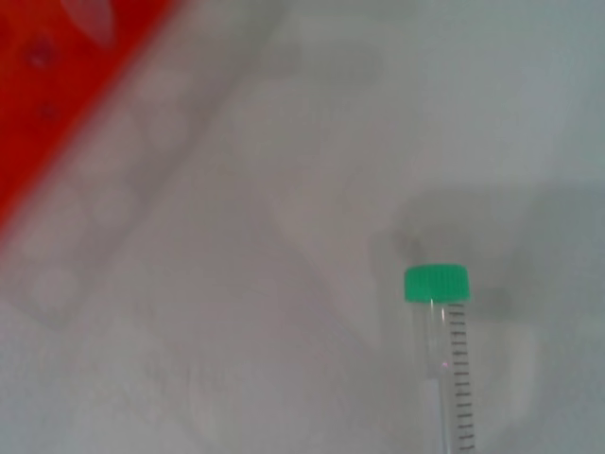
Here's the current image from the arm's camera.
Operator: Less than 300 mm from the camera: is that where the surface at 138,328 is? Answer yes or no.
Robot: yes
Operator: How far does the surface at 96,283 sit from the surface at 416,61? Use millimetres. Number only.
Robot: 187
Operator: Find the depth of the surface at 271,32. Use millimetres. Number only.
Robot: 295
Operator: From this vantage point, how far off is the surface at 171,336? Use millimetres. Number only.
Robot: 250
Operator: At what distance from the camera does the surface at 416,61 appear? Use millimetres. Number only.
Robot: 290
